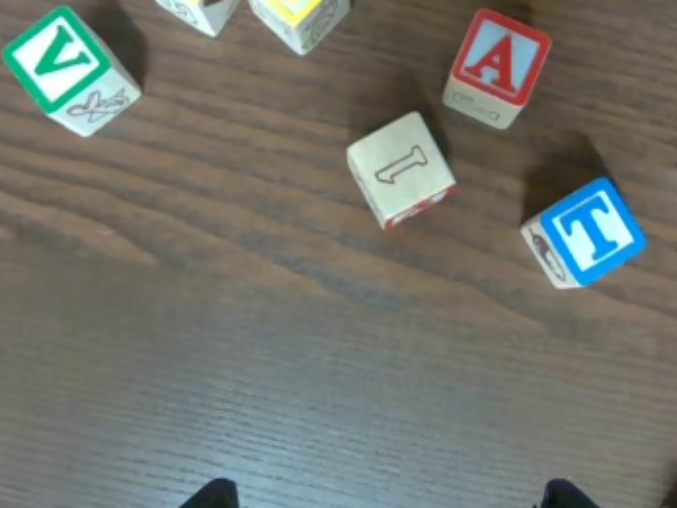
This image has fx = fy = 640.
Suppose the block located at (73, 77) gets flicked horizontally so it crosses the whole picture before leaving. Does it go right or left?
right

If y grows downward from the top of the photo, does the wooden cube located at (398, 165) have a bigger y than the block located at (73, 77)?
yes

If something is placed just right of the block located at (73, 77) in the picture, is it on the side of the block located at (73, 77) that faces the wooden cube located at (398, 165)?
yes

